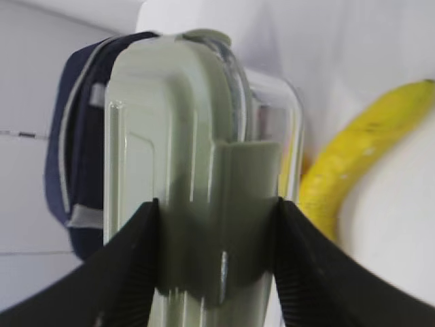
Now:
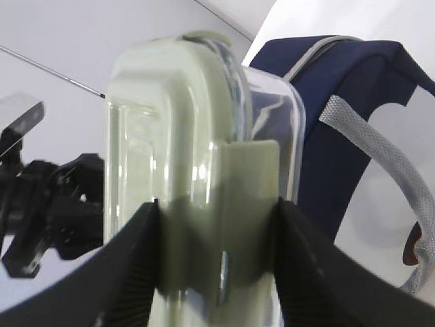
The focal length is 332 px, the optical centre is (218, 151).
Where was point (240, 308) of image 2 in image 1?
moved
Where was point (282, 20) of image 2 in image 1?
[150, 19]
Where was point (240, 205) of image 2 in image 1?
moved
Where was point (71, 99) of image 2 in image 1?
out of view
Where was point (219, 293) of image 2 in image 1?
moved
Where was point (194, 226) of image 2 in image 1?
moved
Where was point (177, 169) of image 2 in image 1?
moved
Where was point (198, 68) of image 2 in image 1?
moved
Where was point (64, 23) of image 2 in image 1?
out of view
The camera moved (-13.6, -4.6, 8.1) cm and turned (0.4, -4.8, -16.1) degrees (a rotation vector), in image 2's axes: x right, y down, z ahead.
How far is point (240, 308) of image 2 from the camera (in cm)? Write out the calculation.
In image 1: it moved, so can't triangulate
Depth ≈ 10.2 cm
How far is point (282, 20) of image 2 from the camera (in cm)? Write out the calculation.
In image 1: (150, 19)
Lens distortion: small
Without the rotation = (150, 19) rotated by (-0.4, 4.8, 16.1) degrees = (217, 13)
Parallax in x = 217 - 282 = -65 px
Pixels from centre = 217 - 218 = -1 px
Depth = (focal length × move right - pixels from centre × move ahead) / parallax = (332 × (-13.6) - (-1) × 8.1) / (-65) = (-4515.2 - (-8.1)) / (-65) = -4507.1 / (-65) = 69.3 cm
